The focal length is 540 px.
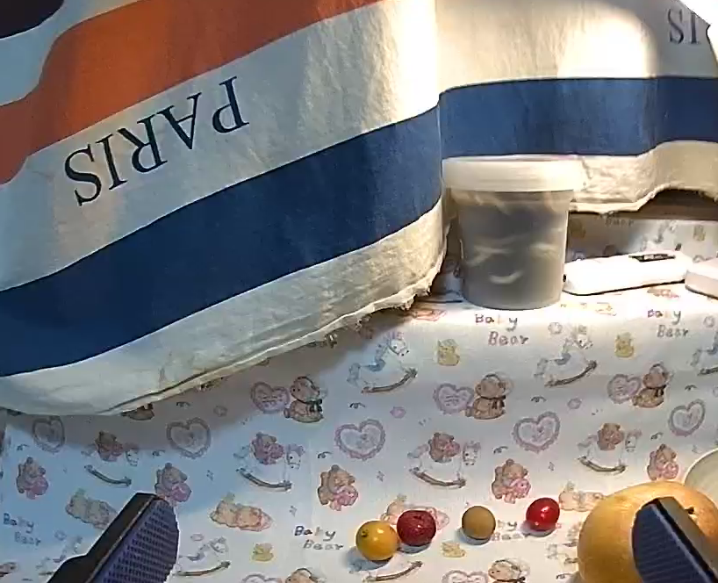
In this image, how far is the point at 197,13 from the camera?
30.1 centimetres

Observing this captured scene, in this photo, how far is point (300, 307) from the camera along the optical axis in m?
0.326

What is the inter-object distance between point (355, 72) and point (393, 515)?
0.304 m

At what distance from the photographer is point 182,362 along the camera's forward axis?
12.82 inches

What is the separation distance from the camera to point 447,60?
38.9 centimetres

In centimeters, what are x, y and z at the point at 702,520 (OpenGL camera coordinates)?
(17.7, -11.5, -21.8)

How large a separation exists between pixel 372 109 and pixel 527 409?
9.29 inches

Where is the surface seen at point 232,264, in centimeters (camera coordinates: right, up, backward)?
(-7.8, 1.7, -32.5)

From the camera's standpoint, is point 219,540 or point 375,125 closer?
point 375,125

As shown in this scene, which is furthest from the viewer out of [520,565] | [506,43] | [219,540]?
[506,43]

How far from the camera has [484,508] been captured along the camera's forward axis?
34.2 centimetres

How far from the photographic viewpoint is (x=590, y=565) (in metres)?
0.241

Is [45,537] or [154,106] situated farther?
[45,537]

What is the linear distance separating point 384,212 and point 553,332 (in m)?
0.147

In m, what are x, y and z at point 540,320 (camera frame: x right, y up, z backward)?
(0.126, -0.019, -0.361)

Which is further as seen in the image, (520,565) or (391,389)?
(391,389)

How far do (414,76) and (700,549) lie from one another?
0.304 metres

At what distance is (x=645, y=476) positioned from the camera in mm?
371

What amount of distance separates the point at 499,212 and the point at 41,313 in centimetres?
31.7

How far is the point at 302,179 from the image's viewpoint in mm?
320

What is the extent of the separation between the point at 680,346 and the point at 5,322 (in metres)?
0.488

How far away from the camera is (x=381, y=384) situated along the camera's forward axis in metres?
0.372

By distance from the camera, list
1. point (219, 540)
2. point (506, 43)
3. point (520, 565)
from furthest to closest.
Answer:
1. point (506, 43)
2. point (219, 540)
3. point (520, 565)
